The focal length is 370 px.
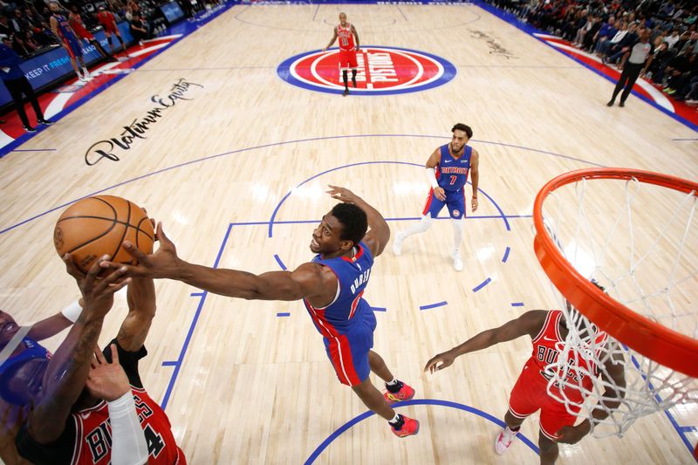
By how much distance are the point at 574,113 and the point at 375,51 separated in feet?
22.4

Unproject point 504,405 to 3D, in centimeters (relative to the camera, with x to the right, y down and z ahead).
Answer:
(134, 149, 314)

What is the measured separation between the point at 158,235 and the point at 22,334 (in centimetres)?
110

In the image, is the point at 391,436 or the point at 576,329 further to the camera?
the point at 391,436

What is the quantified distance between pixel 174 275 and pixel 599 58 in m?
15.7

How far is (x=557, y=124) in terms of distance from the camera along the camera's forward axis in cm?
814

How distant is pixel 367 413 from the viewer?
3.10 metres

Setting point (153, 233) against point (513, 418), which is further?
point (513, 418)

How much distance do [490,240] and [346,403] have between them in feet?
9.82

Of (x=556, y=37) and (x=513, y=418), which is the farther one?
(x=556, y=37)

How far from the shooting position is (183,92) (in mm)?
9586

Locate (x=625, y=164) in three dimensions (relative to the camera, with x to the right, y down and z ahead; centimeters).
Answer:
(507, -125, 671)

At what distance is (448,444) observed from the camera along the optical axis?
291cm

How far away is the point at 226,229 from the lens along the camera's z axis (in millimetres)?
5172

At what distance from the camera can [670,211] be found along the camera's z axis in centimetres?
551

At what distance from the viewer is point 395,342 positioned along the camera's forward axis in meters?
3.70

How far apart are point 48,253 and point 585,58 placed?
15593 mm

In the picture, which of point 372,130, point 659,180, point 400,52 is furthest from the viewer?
point 400,52

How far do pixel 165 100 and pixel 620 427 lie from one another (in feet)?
34.0

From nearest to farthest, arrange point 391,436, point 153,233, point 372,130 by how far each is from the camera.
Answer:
point 153,233 < point 391,436 < point 372,130

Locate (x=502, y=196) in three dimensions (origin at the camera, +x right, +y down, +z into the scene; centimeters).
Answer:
(245, -57, 582)

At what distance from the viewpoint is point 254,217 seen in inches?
212

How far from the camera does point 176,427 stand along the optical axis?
9.91ft
